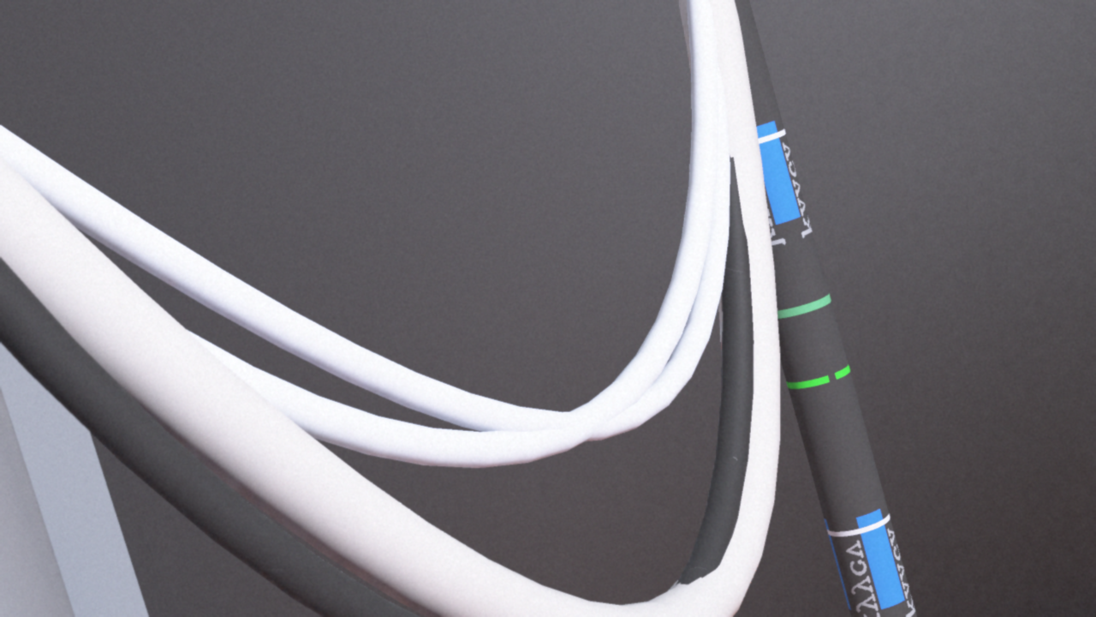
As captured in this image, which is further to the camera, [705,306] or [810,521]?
[810,521]

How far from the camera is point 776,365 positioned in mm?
466

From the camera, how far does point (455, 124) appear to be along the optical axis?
3.037ft

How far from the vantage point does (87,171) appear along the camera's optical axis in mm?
924

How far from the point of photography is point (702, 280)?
0.455 meters

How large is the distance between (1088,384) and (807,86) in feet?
0.620

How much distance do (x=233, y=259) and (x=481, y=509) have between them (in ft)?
0.527

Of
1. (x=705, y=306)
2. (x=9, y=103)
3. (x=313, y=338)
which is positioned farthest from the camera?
(x=9, y=103)

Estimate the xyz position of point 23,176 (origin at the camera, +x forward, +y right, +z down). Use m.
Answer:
(0.264, -0.067, -0.017)

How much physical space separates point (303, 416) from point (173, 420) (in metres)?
0.030

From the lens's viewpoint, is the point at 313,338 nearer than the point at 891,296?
Yes

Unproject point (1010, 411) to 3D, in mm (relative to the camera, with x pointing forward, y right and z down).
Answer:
(947, 213, 47)

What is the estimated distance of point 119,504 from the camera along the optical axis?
943 mm

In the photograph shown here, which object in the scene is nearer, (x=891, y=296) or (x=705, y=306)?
(x=705, y=306)

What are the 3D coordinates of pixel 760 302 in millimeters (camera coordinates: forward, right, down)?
(468, 48, -1)

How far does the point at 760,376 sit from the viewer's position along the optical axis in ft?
1.513

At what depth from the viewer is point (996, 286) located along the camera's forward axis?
940 millimetres

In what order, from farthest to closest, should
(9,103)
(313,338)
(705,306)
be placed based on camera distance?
(9,103), (705,306), (313,338)

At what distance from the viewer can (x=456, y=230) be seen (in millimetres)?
931

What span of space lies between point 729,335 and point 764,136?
0.056m

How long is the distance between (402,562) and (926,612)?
0.677 m

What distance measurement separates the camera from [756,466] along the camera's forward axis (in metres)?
0.449
